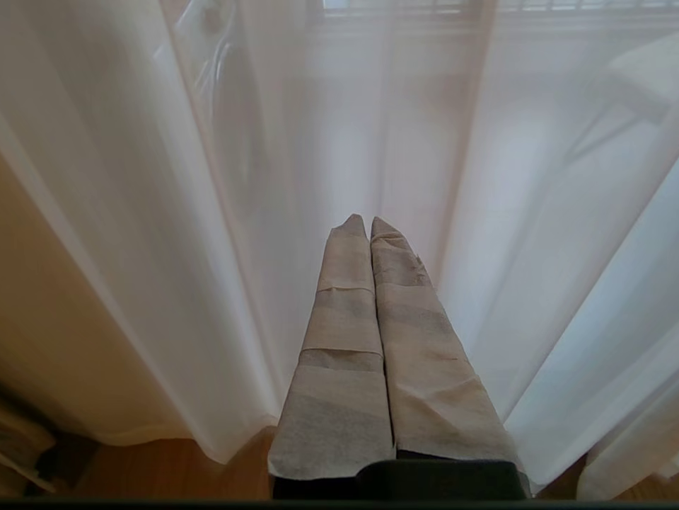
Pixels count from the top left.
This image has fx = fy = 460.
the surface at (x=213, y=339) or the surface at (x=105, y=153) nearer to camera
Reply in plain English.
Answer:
That's the surface at (x=105, y=153).
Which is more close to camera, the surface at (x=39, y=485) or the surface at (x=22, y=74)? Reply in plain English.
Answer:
The surface at (x=22, y=74).
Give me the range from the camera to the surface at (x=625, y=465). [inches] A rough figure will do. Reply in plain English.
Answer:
Roughly 37 inches.
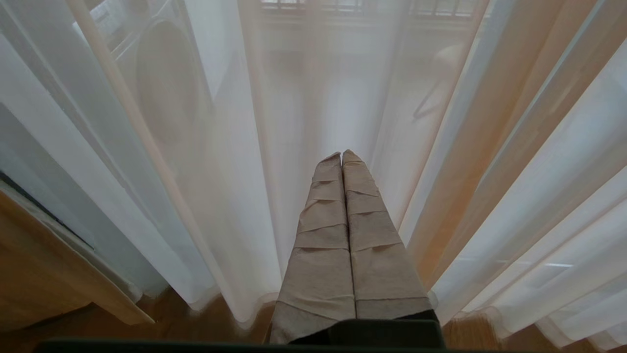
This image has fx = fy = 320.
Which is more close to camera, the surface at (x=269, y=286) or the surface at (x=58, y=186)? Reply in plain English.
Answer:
The surface at (x=58, y=186).
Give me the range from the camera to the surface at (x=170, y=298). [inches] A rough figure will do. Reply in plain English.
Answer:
Roughly 44 inches.
